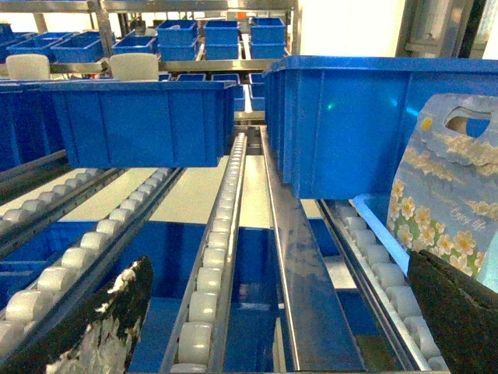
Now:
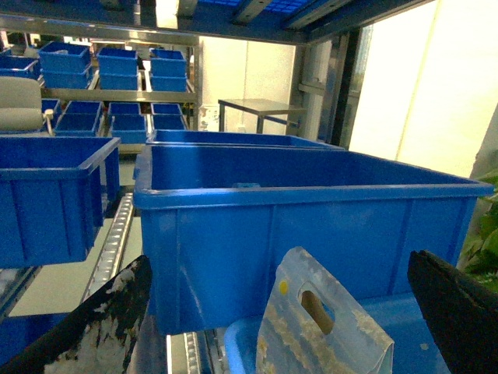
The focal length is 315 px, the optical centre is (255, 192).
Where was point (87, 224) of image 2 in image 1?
[219, 137]
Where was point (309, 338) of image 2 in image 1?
[457, 149]
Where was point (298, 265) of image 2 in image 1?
[444, 101]
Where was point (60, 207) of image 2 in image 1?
[201, 116]
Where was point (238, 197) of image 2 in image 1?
[378, 62]
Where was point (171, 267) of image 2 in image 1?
[311, 130]
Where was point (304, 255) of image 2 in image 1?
[450, 94]
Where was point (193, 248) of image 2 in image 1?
[332, 113]
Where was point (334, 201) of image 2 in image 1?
[474, 72]
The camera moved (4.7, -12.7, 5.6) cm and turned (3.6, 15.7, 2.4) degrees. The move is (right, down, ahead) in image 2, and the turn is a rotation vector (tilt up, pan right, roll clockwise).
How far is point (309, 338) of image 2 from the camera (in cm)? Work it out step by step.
Match in image 1: (457, 149)
Lens distortion: small
With the camera's turn undone = (457, 149) rotated by (-3.6, -15.7, -2.4) degrees = (349, 167)
Disparity in y = 167 - 338 = -171 px
Pixels from centre = 167 - 192 = -25 px
Depth = (focal length * move down - pixels from centre * move ahead) / disparity = (315 * (-12.7) - (-25) * 5.6) / (-171) = (-4000.5 - (-140)) / (-171) = -3860.5 / (-171) = 22.6 cm
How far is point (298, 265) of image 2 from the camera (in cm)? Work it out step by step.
Match in image 1: (444, 101)
Lens distortion: small
With the camera's turn undone = (444, 101) rotated by (-3.6, -15.7, -2.4) degrees = (336, 126)
Disparity in y = 126 - 265 = -139 px
Pixels from centre = 126 - 192 = -66 px
Depth = (focal length * move down - pixels from centre * move ahead) / disparity = (315 * (-12.7) - (-66) * 5.6) / (-139) = (-4000.5 - (-369.6)) / (-139) = -3630.9 / (-139) = 26.1 cm
